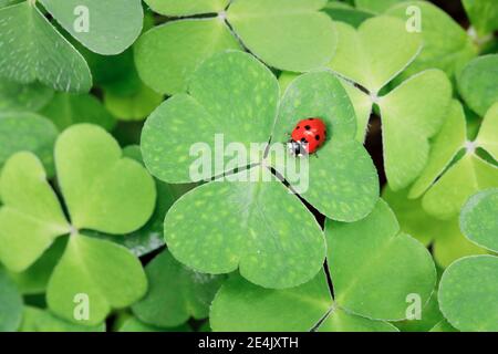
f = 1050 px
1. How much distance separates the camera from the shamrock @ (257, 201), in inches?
7.1 in
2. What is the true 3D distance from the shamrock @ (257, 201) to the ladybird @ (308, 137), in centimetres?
1.4 cm
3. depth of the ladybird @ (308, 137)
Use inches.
7.0 in
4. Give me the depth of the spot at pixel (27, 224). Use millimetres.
202 mm
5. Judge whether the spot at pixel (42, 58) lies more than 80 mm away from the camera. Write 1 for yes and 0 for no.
1
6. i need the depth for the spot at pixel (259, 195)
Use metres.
0.181 m
